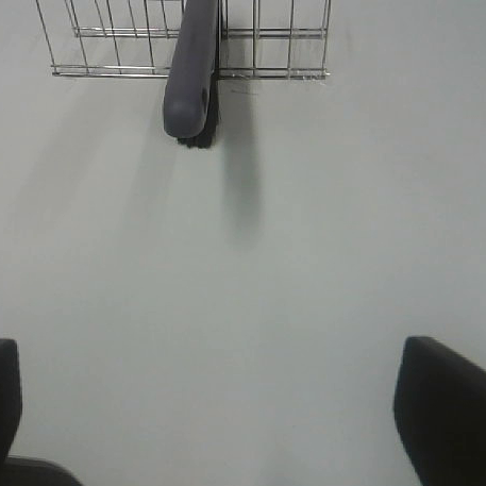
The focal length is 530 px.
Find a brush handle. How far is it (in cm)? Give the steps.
Pixel: (187, 90)
Edge pixels: (171, 63), (212, 72)
Size in the image = sqrt((212 - 171)^2 + (72 - 63)^2) = 42 px
True size ≈ 2.9 cm
Distance from the camera = focal length * true size / size in the image = 530 * 2.9 / 42 = 36.6 cm
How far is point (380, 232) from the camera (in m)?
0.435
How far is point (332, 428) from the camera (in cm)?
34.0
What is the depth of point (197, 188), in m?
0.475
